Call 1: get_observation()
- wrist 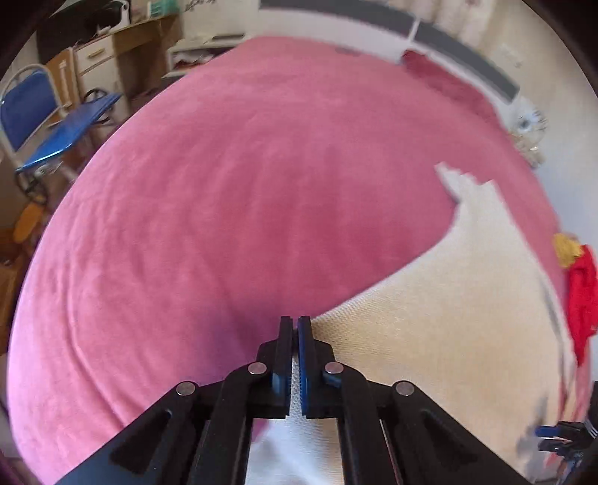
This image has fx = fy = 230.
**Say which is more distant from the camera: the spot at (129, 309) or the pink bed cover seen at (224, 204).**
the pink bed cover seen at (224, 204)

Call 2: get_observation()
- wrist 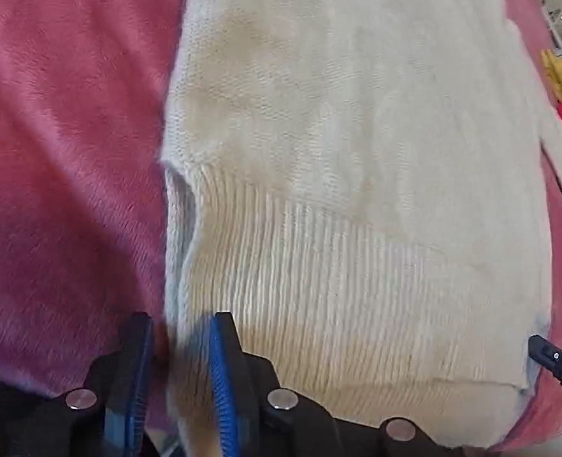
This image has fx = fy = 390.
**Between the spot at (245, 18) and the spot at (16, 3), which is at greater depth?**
the spot at (245, 18)

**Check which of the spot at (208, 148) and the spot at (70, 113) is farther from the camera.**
the spot at (208, 148)

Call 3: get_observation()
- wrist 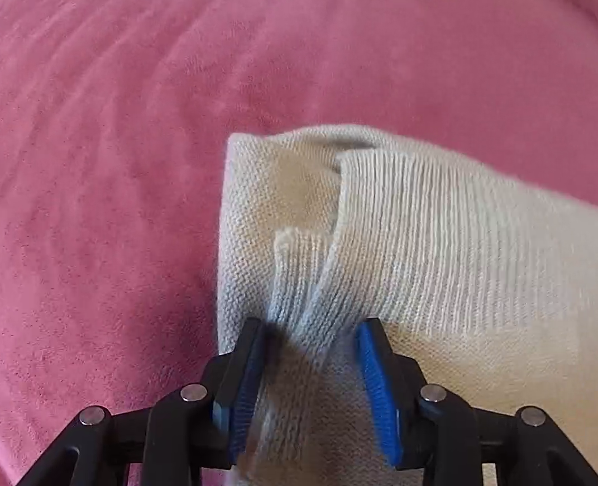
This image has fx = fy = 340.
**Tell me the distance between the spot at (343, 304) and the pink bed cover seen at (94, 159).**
~13.7 cm

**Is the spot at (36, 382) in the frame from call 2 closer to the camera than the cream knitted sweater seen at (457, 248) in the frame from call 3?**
yep

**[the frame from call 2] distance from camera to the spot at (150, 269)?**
~11.6 cm

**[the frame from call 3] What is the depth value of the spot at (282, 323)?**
~11.9 cm

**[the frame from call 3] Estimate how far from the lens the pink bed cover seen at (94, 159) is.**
~14.6 cm

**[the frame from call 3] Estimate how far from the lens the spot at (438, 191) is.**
~14.3 cm

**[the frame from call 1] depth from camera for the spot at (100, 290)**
~18.4 cm

